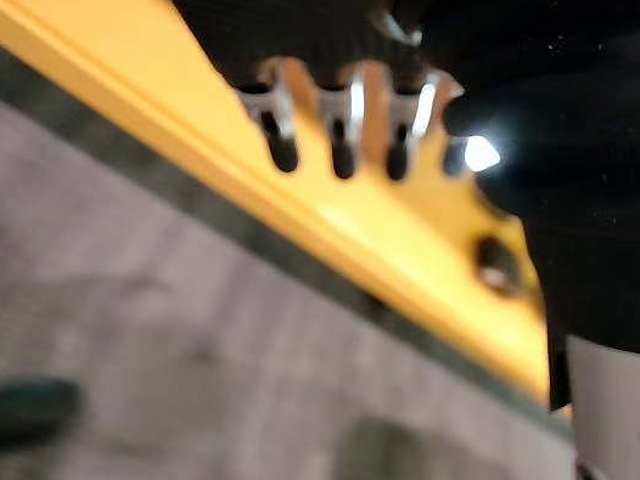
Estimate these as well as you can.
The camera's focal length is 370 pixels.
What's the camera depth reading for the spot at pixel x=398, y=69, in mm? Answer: 135mm
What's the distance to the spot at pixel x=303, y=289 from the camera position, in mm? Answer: 702mm
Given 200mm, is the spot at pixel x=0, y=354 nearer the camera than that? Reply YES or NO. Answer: NO
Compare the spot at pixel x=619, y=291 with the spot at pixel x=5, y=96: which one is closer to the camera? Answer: the spot at pixel x=619, y=291
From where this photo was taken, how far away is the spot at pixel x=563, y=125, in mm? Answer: 75mm
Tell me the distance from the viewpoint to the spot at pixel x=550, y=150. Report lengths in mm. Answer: 80mm
